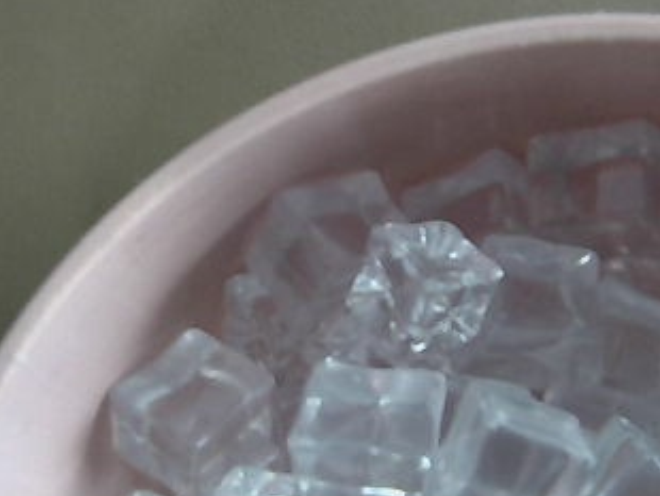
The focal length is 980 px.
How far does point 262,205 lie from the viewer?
0.179 metres

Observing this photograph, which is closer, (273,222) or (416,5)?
(273,222)

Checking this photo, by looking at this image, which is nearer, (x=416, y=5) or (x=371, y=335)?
(x=371, y=335)

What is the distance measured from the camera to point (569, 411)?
18.1 cm

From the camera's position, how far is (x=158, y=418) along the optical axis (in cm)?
18.9

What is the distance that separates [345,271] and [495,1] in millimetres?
86

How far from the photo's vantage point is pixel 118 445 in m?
0.190

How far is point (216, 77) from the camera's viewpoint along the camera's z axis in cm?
23.0

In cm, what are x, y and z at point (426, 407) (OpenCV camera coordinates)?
(1.7, 2.9, 17.6)

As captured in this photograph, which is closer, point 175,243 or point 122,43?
point 175,243

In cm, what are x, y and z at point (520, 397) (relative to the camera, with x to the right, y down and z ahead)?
(3.5, 2.7, 18.0)

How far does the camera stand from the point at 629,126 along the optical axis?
0.177 m

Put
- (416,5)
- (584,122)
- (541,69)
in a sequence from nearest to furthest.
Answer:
(541,69), (584,122), (416,5)

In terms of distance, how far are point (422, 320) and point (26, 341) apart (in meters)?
0.071

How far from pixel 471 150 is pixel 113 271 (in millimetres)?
76

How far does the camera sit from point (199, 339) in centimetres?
19.6

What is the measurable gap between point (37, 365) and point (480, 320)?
0.077 metres

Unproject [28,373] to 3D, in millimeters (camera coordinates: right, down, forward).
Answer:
(-44, 18, 143)

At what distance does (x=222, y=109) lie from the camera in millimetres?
231

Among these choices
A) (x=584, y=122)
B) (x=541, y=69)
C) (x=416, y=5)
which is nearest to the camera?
(x=541, y=69)

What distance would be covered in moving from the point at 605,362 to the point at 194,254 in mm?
79

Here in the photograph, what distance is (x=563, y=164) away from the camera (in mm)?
183
